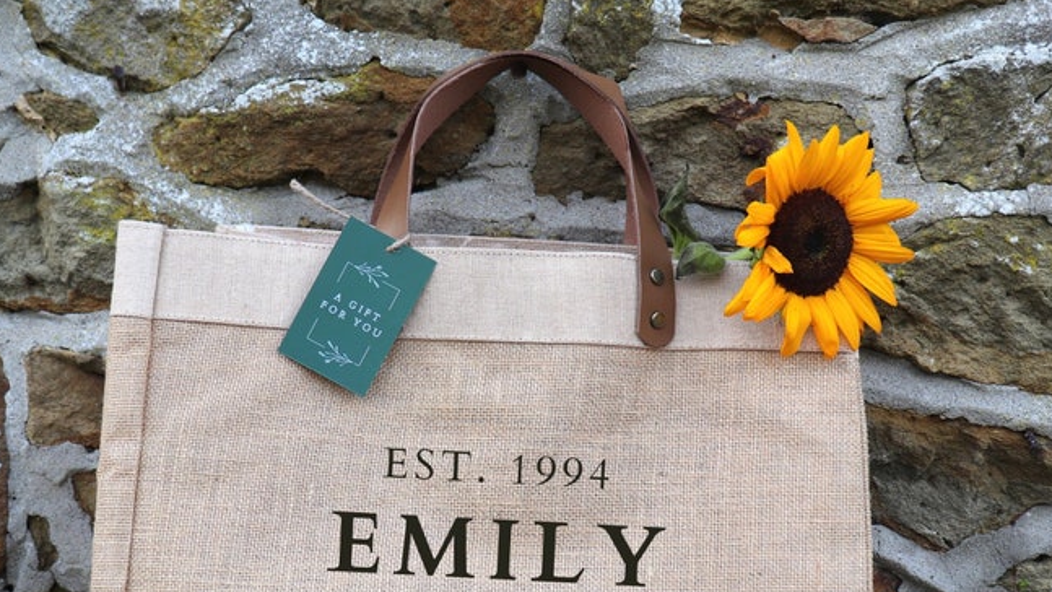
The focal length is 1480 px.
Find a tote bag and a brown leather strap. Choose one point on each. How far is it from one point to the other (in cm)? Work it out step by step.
Tote bag: at (482, 579), depth ≈ 78.6 cm
Brown leather strap: at (608, 129), depth ≈ 82.5 cm
Gap across the image ≈ 25.7 cm
Depth gap = 82.5 - 78.6 = 3.9 cm
Total distance = √(gap across the image² + depth gap²) = √(25.7² + 3.9²) = 26.0 cm
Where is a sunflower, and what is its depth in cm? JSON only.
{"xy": [820, 241], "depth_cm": 76.5}
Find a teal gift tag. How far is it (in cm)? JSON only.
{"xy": [356, 308], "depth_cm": 78.0}
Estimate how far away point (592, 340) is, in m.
0.79
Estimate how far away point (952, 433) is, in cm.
87.3
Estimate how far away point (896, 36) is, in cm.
84.8
